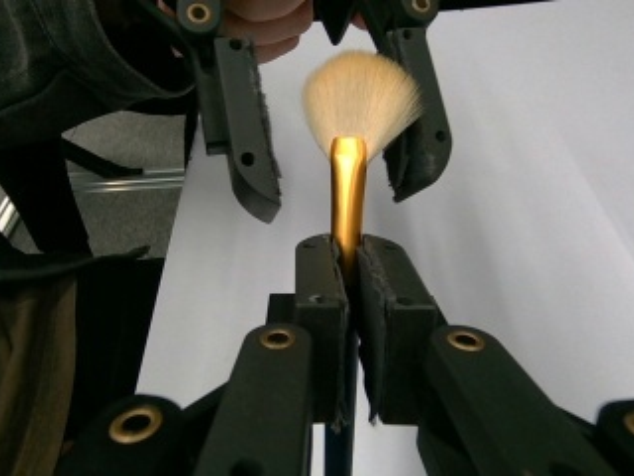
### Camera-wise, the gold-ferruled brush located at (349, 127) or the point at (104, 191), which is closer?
gold-ferruled brush located at (349, 127)

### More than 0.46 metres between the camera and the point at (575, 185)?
no

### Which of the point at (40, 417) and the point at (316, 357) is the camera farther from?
point at (40, 417)

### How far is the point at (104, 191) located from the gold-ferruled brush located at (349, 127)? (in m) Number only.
1.284

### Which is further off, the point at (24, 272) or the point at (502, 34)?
point at (502, 34)

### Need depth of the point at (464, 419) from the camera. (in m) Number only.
0.056

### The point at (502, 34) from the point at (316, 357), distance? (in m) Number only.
0.433

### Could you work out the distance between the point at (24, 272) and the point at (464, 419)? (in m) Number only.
0.394

